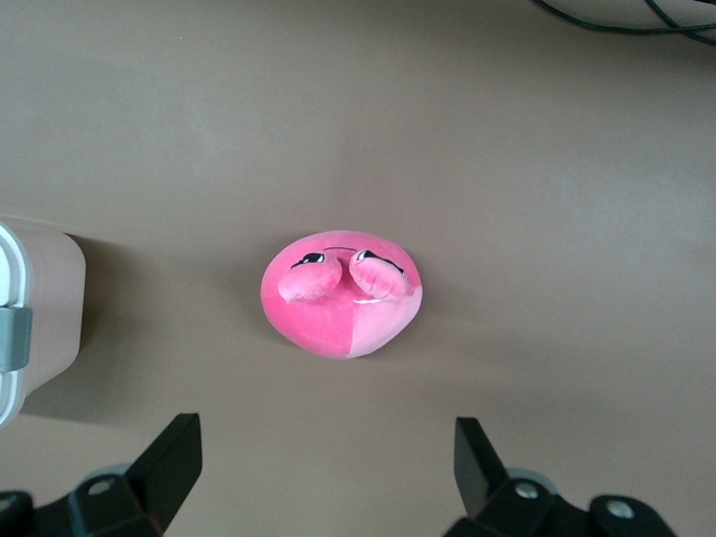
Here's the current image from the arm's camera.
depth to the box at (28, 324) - 0.436 m
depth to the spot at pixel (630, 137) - 0.545 m
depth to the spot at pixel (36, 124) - 0.553 m
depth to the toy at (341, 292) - 0.414 m
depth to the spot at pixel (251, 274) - 0.574 m
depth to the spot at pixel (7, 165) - 0.559 m
